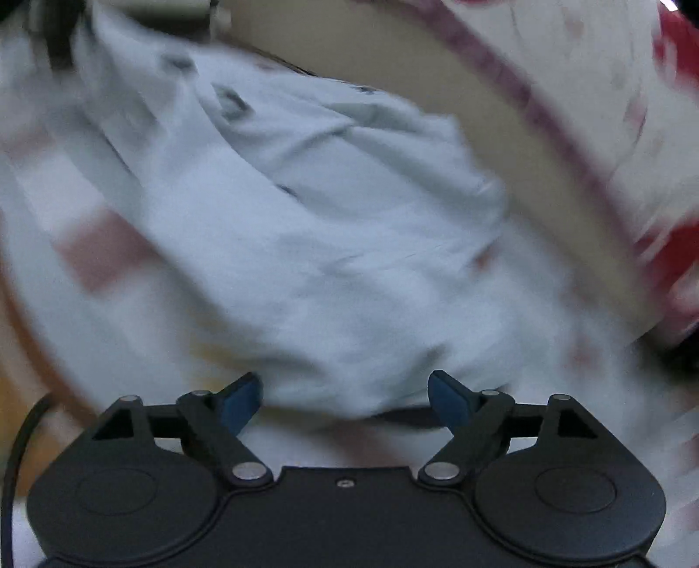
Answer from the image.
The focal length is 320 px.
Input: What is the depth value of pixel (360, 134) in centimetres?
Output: 27.6 centimetres
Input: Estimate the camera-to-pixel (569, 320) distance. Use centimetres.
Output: 34.6 centimetres
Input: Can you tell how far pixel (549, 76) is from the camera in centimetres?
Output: 30.4 centimetres
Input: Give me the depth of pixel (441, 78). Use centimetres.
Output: 39.6 centimetres
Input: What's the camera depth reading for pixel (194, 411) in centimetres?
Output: 7.9 centimetres
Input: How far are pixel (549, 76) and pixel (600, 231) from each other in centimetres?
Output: 25.0 centimetres
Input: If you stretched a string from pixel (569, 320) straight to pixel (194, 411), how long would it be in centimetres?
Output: 42.4 centimetres
